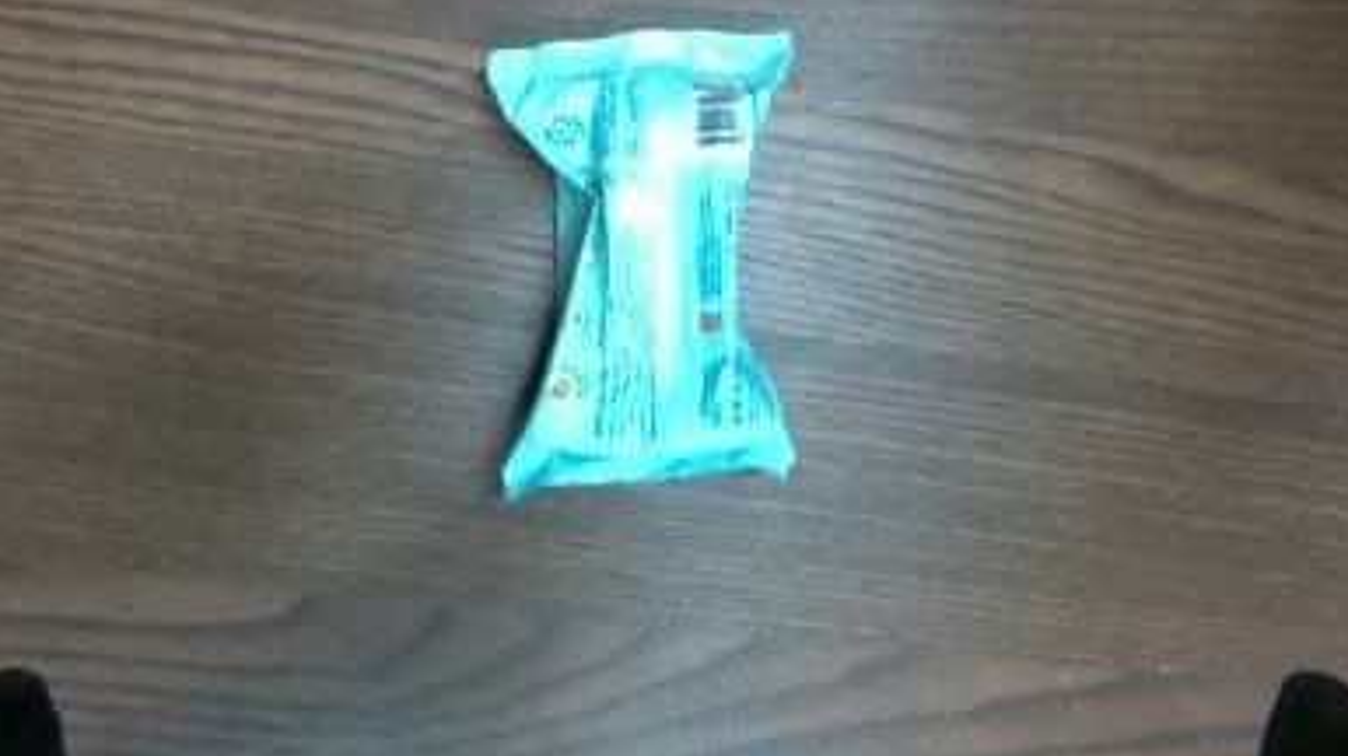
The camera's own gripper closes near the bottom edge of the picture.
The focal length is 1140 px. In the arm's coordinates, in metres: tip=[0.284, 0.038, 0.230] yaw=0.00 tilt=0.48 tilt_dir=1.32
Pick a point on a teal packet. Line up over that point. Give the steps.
Teal packet: pixel (642, 106)
Where the gripper would land: (536, 467)
Error right in the image ≈ 0.026 m
Error up in the image ≈ 0.097 m
Image right, in the arm's axes = (cos(yaw), sin(yaw)) = (cos(0.00), sin(0.00)) = (1.000, 0.000)
Image up, in the arm's axes = (-sin(yaw), cos(yaw)) = (0.000, 1.000)
Move = error right × image right + error up × image up = 0.026 × (1.000, 0.000) + 0.097 × (0.000, 1.000) = (0.026, 0.097) m
Goal = tip + move = (0.284, 0.038) + (0.026, 0.097) = (0.310, 0.135) m
Length of the move = √(0.026² + 0.097²) = 0.100 m
Lined up already (within 0.02 m)? 0.100 ≥ 0.02, so no
